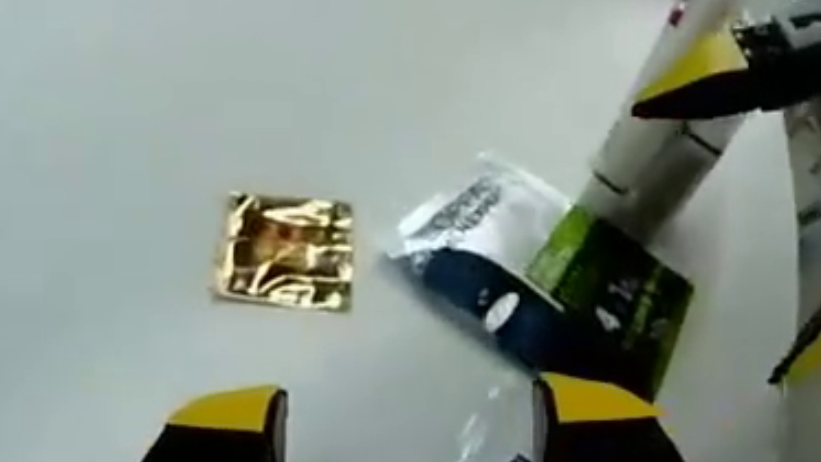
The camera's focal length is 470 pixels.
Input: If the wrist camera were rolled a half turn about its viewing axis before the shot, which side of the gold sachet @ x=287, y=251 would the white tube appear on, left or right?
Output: Left.
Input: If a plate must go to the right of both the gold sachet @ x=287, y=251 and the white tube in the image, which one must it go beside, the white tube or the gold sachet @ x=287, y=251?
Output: The white tube.
